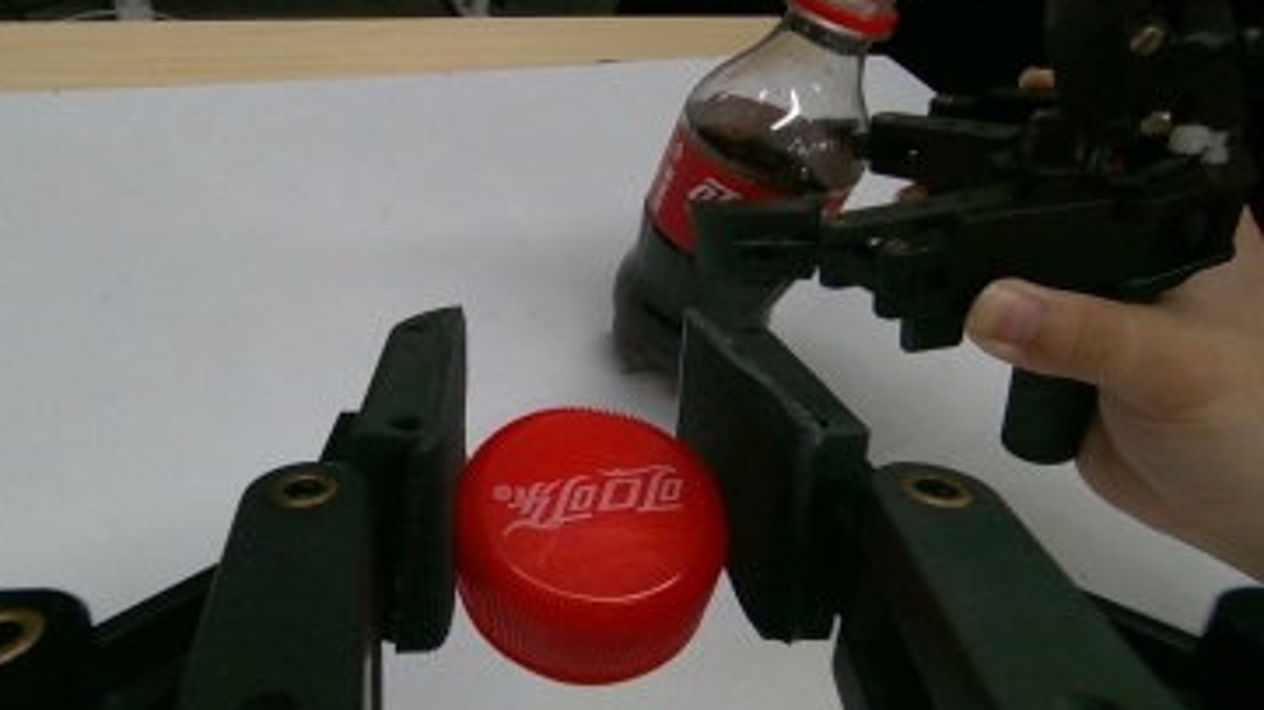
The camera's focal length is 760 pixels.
Operator: What's the z-distance of the red cap from the camera in m?
Robot: 0.09 m or so.
Operator: Looking at the red cap, how wide is it in m?
Robot: About 0.03 m across.
